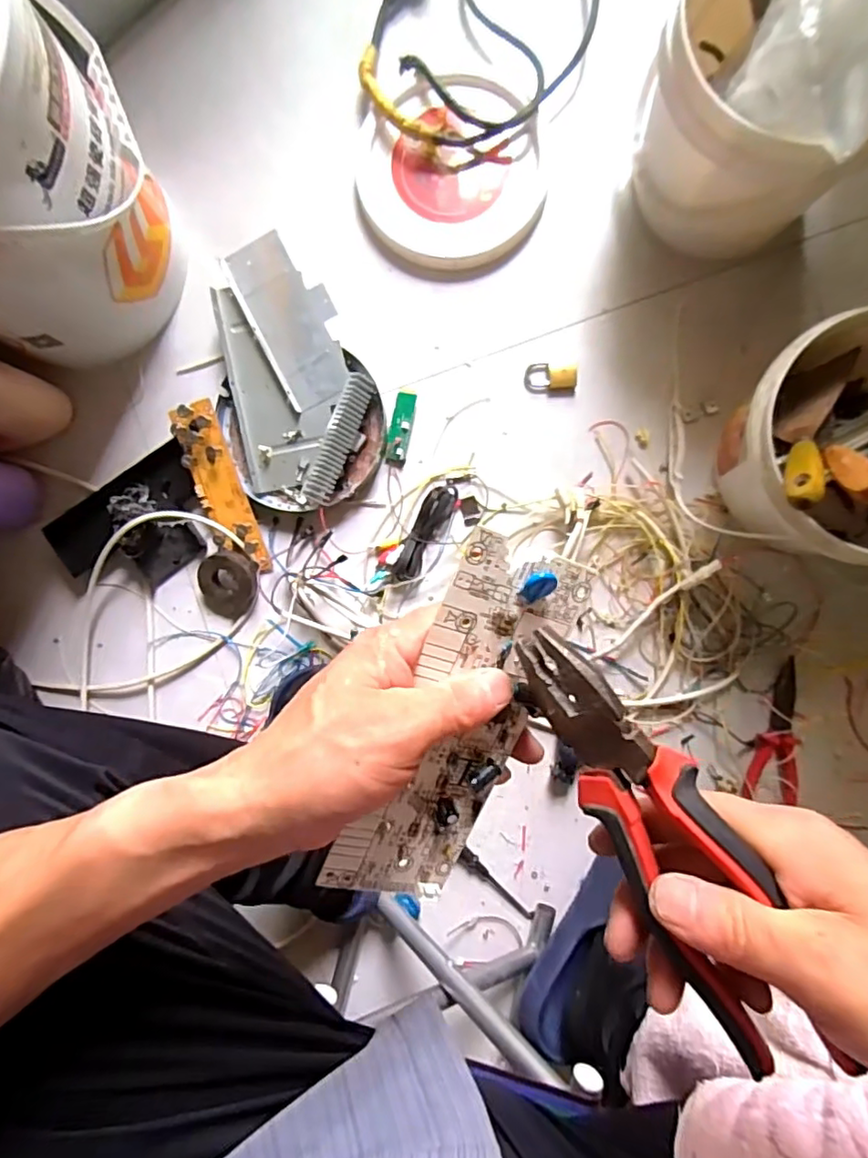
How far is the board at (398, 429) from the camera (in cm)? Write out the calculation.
Opposite edges: (408, 391), (391, 465)
True span ≈ 9.1 cm
Span in the image = √((408 − 391)² + (465 − 391)²) = 76 px
Focal length ≈ 600 px
Depth = focal length × true span ÷ span in the image = 600 × 9.1 ÷ 76 = 71.8 cm
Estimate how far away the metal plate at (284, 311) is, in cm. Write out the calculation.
Opposite edges: (251, 241), (335, 398)
True span ≈ 20.6 cm
Span in the image = √((335 − 251)² + (398 − 241)²) = 178 px
Depth = focal length × true span ÷ span in the image = 600 × 20.6 ÷ 178 = 69.4 cm
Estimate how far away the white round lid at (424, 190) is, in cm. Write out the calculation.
Opposite edges: (450, 74), (450, 276)
True span ≈ 23.5 cm
Span in the image = 276 − 74 = 202 px
Depth = focal length × true span ÷ span in the image = 600 × 23.5 ÷ 202 = 69.8 cm
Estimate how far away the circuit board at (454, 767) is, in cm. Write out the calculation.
Opposite edges: (501, 536), (345, 890)
True span ≈ 18.3 cm
Span in the image = √((501 − 345)² + (890 − 536)²) = 387 px
Depth = focal length × true span ÷ span in the image = 600 × 18.3 ÷ 387 = 28.4 cm
